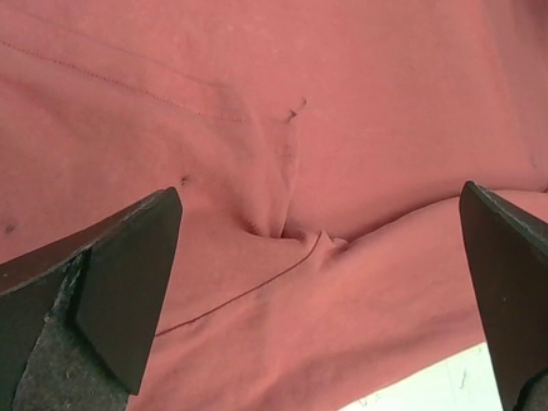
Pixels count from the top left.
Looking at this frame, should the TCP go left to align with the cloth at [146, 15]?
yes
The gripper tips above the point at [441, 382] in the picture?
yes
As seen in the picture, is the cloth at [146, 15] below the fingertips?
no
